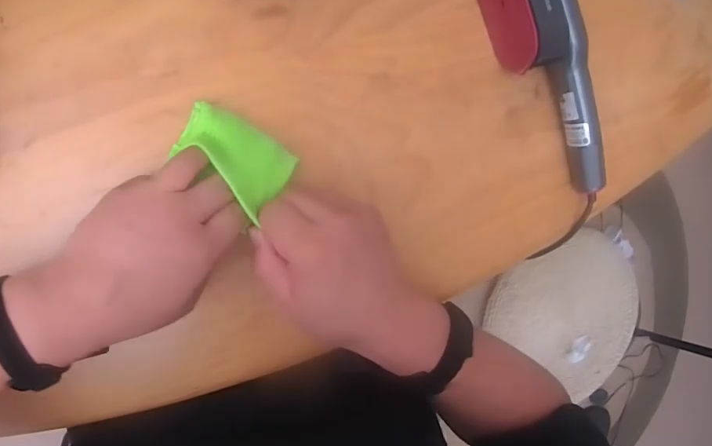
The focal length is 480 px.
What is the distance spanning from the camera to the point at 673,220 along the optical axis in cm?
160.2

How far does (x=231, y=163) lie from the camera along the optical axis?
1.012 feet

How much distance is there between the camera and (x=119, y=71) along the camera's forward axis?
32.5 centimetres

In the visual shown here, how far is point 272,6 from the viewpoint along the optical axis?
0.353 m

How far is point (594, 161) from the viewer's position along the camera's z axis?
1.384ft

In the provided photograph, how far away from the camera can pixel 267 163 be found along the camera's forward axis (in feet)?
1.057
